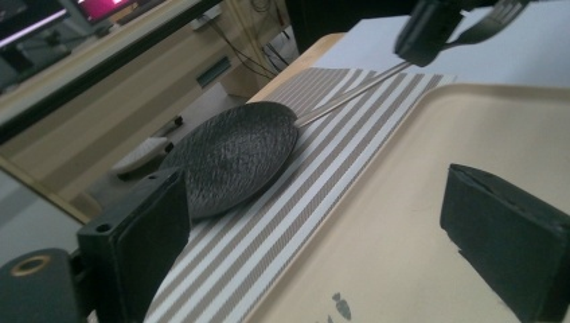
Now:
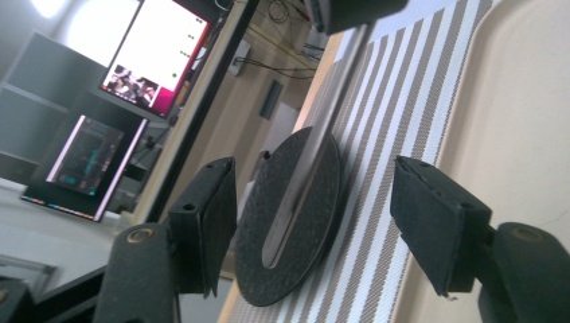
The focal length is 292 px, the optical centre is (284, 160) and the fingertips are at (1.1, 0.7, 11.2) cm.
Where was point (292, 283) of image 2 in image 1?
[217, 209]
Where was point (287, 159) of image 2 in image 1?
[240, 119]
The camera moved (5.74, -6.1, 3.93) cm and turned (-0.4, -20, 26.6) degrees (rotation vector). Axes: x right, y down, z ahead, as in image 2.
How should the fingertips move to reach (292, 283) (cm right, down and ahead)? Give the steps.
Same point in image 1: (217, 209)
Lens distortion: small
Without the rotation = (217, 209) rotated by (0.4, 20, -26.6) degrees = (345, 208)
Disparity in y = 208 - 283 = -75 px
Pixels from centre = 208 - 160 = 48 px
Depth = (focal length · move down - pixels from centre · move ahead) / disparity = (292 · (-6.1) - 48 · 3.93) / (-75) = (-1781.2 - 188.64) / (-75) = -1969.84 / (-75) = 26.3 cm
Right of the camera = (x - centre x) · depth / focal length = (292 - 284) · 26.3 / 292 = 0.7 cm
Down from the camera = (y - centre y) · depth / focal length = (283 - 160) · 26.3 / 292 = 11.1 cm
From the fingertips = (right, down, depth) - fingertips = (0.7, 11.1, 26.3) - (1.1, 0.7, 11.2) = (-0.4, 10.4, 15.1) cm
Between the fingers? no
